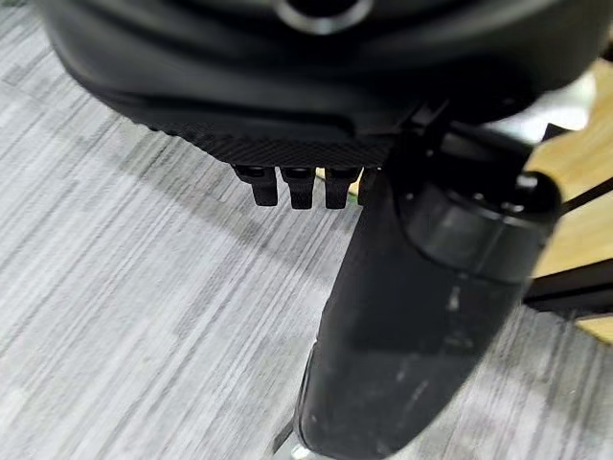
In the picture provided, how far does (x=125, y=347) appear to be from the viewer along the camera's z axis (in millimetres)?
549

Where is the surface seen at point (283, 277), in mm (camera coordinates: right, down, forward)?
(-80, 75, 620)

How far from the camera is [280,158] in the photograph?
0.09 m

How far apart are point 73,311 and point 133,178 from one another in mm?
309

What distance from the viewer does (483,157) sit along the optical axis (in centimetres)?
5.2

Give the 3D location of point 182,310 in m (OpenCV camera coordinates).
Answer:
(-0.277, 0.136, 0.581)

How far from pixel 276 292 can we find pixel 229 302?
0.315ft

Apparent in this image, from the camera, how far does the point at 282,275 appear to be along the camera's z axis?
622mm

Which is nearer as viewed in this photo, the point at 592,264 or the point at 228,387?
the point at 592,264

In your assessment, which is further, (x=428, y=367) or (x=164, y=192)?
(x=164, y=192)

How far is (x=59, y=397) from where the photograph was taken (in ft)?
1.67

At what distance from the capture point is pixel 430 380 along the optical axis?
7.0 cm

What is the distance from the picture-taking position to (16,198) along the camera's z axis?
64.0 cm

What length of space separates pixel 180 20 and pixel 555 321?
2.727 feet

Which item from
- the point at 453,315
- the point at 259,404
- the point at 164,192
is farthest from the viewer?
the point at 164,192

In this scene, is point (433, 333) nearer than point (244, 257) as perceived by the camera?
Yes

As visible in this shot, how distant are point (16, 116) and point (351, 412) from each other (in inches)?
42.42

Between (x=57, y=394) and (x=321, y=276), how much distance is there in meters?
0.52

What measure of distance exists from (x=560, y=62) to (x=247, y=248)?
0.63 metres

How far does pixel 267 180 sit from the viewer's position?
5.60 inches

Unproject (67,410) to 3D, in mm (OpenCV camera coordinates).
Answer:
(-444, 293, 504)

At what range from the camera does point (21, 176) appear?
2.169 feet

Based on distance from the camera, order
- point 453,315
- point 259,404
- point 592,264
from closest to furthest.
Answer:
1. point 453,315
2. point 592,264
3. point 259,404
